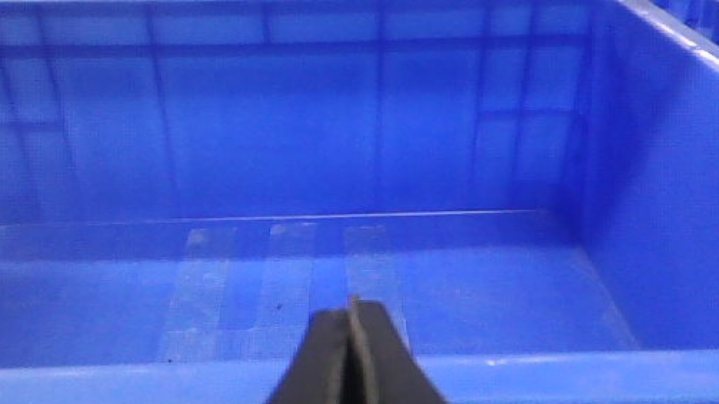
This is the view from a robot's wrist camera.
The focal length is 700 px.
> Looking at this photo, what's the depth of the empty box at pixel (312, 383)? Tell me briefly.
The empty box at pixel (312, 383) appears at a camera distance of 8.8 centimetres.
